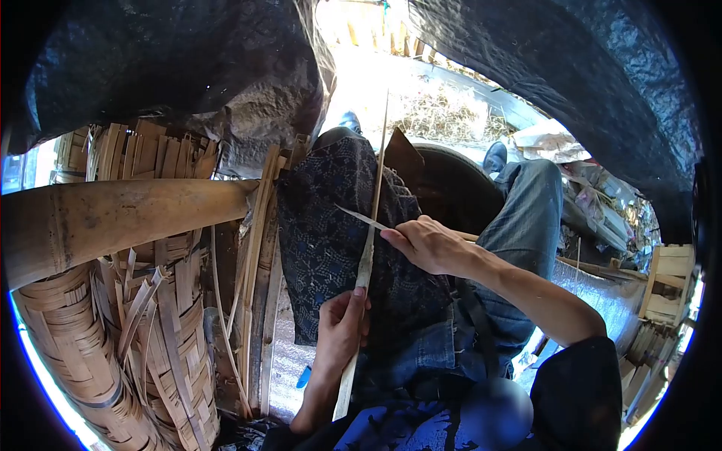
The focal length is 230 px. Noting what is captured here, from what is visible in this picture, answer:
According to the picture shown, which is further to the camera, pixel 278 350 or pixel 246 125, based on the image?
pixel 246 125

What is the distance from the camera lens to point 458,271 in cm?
27.4

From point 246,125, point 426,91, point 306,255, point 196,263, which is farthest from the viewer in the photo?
point 426,91

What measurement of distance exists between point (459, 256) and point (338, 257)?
16.8 cm

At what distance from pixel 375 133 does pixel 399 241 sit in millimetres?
721

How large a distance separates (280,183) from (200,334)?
1.398ft

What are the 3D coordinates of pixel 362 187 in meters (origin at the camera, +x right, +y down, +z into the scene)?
(0.010, -0.044, 0.359)

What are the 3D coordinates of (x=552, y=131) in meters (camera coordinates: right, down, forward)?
(0.855, -0.372, 0.682)

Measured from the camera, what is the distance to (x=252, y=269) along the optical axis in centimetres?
46.5

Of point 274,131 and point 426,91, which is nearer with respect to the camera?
point 274,131

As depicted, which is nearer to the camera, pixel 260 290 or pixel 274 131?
pixel 260 290

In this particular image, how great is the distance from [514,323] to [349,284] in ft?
0.94

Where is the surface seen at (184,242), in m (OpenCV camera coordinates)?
(-0.312, 0.049, 0.332)

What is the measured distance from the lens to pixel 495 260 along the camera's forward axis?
0.27 meters

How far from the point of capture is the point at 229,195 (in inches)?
13.59

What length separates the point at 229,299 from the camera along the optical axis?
1.727 feet

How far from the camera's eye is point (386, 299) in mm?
310

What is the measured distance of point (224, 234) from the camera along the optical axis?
52.2 centimetres

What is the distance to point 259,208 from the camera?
1.450ft

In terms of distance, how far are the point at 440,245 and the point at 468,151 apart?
2.650 ft

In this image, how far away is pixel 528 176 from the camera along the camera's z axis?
0.38 m

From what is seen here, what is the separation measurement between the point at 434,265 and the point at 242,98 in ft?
2.02

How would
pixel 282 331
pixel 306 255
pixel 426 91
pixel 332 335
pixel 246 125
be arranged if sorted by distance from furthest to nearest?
pixel 426 91 > pixel 246 125 > pixel 282 331 > pixel 306 255 > pixel 332 335
